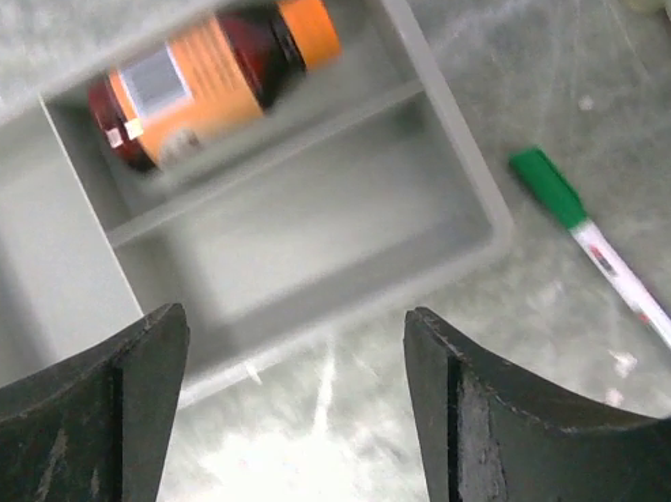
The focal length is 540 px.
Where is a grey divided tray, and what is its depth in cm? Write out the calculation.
Pixel: (353, 200)
Edges: (110, 49), (264, 362)
Size in pixels = sqrt((264 - 110)**2 + (362 - 49)**2) = 349 px
Real size ~ 14.2 cm
Depth = focal length * real size / size in pixels = 540 * 14.2 / 349 = 22.0 cm
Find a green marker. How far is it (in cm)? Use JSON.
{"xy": [531, 165], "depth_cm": 22.6}
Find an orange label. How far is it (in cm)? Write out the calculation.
Pixel: (187, 91)
Edges: (128, 124), (237, 66)
Size in pixels = sqrt((237 - 128)**2 + (124 - 66)**2) = 123 px
Real size ~ 4.7 cm
Depth = focal length * real size / size in pixels = 540 * 4.7 / 123 = 20.6 cm
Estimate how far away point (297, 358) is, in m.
0.247
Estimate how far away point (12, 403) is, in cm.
8.1
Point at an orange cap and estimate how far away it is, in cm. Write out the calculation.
Pixel: (304, 12)
Edges: (293, 36), (330, 18)
Size in pixels = sqrt((330 - 293)**2 + (36 - 18)**2) = 41 px
Real size ~ 1.6 cm
Depth = focal length * real size / size in pixels = 540 * 1.6 / 41 = 21.1 cm
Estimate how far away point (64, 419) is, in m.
0.079
